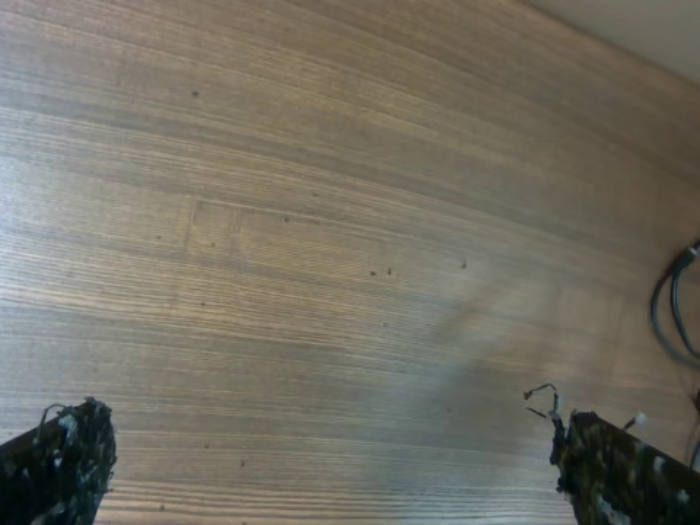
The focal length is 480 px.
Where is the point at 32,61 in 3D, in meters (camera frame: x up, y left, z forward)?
(0.146, 0.231, 0.338)

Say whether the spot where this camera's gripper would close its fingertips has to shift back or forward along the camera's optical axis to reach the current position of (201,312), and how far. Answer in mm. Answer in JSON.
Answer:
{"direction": "forward", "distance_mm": 282}

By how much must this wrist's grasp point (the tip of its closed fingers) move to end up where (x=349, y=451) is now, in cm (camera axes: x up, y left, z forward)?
(-13.4, -0.1, 32.5)

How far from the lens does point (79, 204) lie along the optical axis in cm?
34.7

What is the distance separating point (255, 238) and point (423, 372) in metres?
0.201

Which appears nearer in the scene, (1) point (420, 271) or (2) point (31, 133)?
(2) point (31, 133)

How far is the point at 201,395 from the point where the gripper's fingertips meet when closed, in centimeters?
31.2

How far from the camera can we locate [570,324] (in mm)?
516

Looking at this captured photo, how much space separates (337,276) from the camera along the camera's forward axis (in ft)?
1.376

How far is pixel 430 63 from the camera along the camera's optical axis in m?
0.459

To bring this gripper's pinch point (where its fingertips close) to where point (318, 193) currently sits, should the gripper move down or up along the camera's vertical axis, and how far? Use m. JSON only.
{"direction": "up", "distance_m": 0.095}

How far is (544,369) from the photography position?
1.645ft

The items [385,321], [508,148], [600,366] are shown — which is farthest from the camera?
[600,366]

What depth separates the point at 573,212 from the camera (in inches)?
20.49

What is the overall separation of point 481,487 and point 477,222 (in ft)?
0.869

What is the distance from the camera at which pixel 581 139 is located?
0.527 meters

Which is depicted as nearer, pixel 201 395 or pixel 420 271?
pixel 201 395

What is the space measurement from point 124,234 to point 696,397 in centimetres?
67.3

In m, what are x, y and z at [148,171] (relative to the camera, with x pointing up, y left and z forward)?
(0.071, 0.157, 0.365)

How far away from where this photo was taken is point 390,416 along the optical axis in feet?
1.427

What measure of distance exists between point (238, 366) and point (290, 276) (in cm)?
8.6

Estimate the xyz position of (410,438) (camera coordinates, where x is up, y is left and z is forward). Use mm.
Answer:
(-164, -57, 442)

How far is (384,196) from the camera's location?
1.437 feet

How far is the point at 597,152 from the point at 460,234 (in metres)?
0.209

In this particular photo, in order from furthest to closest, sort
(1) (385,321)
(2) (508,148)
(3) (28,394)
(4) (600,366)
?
1. (4) (600,366)
2. (2) (508,148)
3. (1) (385,321)
4. (3) (28,394)

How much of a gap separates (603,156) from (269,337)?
0.425 meters

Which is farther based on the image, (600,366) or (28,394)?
(600,366)
